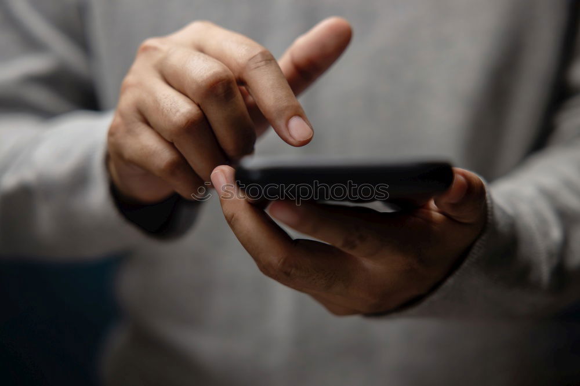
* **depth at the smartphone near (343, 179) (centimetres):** 26.8
